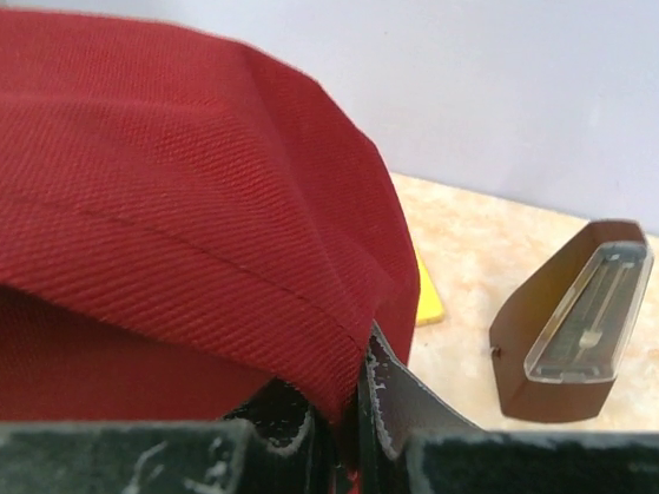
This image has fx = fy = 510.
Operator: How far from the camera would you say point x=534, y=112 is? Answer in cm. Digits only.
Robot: 55.9
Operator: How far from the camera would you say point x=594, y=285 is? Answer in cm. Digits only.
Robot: 35.7
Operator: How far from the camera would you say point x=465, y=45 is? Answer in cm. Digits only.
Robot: 53.5
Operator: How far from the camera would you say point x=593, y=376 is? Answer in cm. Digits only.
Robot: 41.7
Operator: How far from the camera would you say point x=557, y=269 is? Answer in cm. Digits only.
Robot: 39.1
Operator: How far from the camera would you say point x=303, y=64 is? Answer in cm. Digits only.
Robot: 62.6
